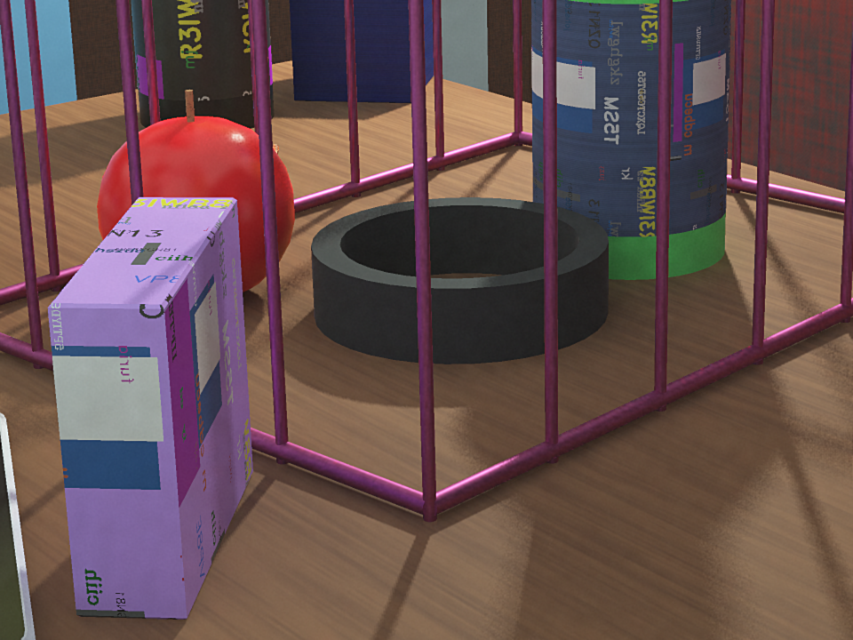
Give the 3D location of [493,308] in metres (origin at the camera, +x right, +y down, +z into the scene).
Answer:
(0.020, -0.003, 0.611)

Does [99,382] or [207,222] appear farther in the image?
[207,222]

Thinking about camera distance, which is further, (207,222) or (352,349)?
(352,349)

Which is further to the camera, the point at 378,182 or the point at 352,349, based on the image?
the point at 378,182

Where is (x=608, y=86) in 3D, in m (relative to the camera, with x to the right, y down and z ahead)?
(0.059, -0.075, 0.664)

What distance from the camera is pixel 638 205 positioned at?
0.676 m

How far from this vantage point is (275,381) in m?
0.542

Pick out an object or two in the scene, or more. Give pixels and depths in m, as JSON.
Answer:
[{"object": "box", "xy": [153, 405], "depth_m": 0.451}]

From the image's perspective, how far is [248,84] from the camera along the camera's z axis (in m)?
0.879

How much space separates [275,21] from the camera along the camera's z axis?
402.6 centimetres

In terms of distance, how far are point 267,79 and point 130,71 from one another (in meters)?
0.055

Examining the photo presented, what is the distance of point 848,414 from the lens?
572 millimetres

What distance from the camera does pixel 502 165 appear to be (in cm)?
82.1

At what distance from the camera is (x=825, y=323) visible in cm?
63.0

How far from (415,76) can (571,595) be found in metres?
0.125

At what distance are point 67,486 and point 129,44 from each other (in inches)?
5.62

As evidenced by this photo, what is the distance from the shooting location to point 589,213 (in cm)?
68.1

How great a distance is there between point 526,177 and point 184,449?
36.3 centimetres
